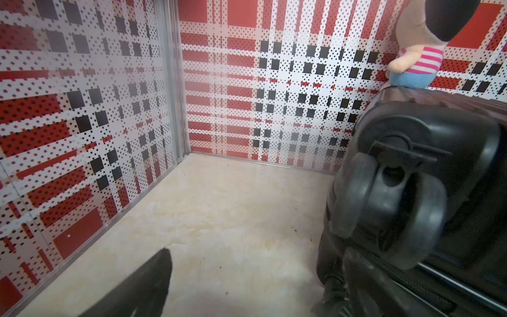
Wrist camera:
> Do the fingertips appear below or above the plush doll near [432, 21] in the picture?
below
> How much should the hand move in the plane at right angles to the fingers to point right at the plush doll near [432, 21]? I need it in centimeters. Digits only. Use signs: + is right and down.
29.0, -14.2
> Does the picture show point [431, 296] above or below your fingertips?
below
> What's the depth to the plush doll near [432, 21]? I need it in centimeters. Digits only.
28.8
